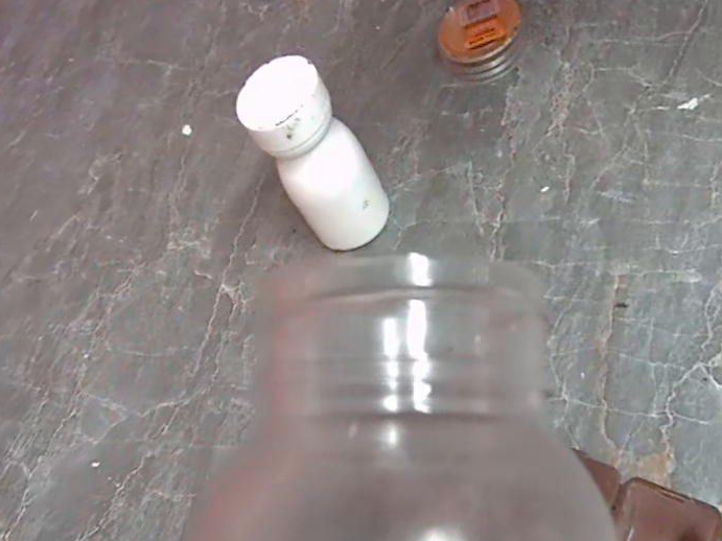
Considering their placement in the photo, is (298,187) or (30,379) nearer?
(298,187)

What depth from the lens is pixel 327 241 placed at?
0.302m

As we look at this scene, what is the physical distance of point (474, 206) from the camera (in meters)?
0.291

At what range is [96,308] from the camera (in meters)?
0.350

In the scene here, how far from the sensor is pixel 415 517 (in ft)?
0.203

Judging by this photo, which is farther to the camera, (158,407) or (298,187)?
(158,407)

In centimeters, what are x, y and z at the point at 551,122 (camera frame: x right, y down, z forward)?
(8.0, -5.6, 29.7)

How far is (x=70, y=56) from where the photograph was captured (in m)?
0.469

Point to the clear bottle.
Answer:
(399,539)

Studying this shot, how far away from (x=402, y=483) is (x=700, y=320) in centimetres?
20.1

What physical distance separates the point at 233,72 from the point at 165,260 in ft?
0.364

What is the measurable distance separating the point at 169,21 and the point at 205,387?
9.45 inches

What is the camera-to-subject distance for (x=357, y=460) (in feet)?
0.215

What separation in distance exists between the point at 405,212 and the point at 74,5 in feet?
1.045

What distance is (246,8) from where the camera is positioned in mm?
421

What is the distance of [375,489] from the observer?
0.209ft

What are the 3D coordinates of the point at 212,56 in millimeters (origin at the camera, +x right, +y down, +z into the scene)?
(-81, -109, 412)
